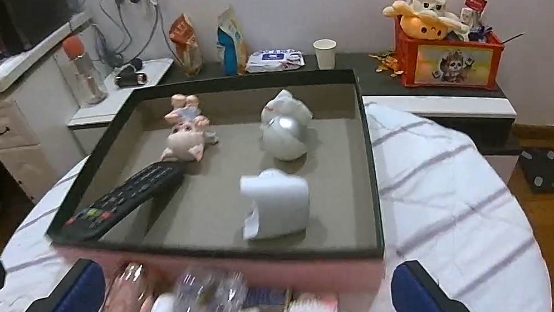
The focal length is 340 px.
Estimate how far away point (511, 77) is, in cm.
103.7
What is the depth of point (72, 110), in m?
1.140
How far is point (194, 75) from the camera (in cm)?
121.5
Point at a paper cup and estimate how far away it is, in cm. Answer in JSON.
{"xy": [325, 52], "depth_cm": 103.7}
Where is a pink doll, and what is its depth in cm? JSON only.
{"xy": [188, 141], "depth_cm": 36.0}
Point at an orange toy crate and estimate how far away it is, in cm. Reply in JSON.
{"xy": [447, 54], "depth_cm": 83.4}
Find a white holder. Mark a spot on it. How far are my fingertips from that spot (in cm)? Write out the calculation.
Where the fingertips would meet: at (248, 261), depth: about 12.9 cm
White holder: at (274, 202), depth: about 26.2 cm
Forward = object depth - fingertip depth = 26.2 - 12.9 = 13.3 cm
Right of the fingertips: about 2.1 cm
Down from the fingertips: about -0.9 cm
Straight-line distance = sqrt(forward^2 + right^2 + down^2) = sqrt(13.3^2 + 2.1^2 + (-0.9)^2) = 13.5 cm
